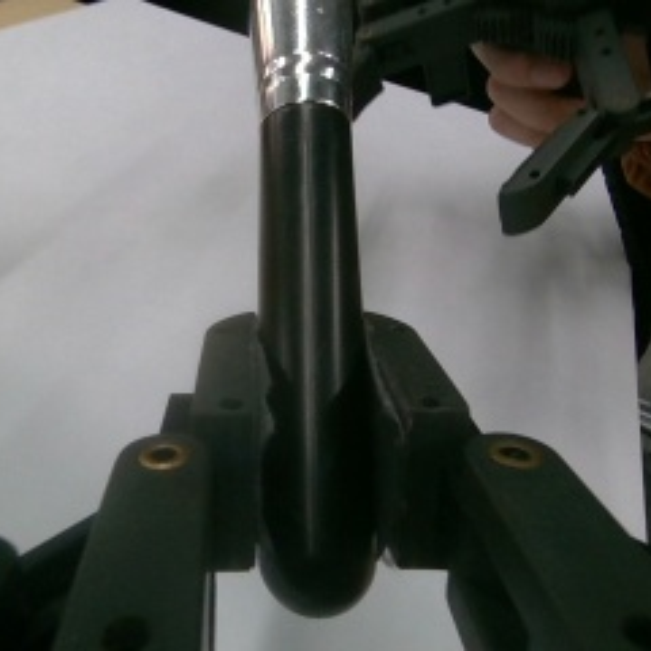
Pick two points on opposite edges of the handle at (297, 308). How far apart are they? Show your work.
Physical size ≈ 1.7 cm
Opposite edges: (259, 309), (359, 307)
Size in the image = √((359 − 259)² + (309 − 307)²) = 100 px
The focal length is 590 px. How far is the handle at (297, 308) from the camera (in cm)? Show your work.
Depth = focal length × physical size / size in the image = 590 × 1.7 / 100 = 10.0 cm
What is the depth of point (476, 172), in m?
0.426
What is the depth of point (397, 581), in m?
0.187
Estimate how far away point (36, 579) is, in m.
0.064
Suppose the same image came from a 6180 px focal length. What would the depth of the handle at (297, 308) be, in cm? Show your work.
Depth = focal length × physical size / size in the image = 6180 × 1.7 / 100 = 105.1 cm
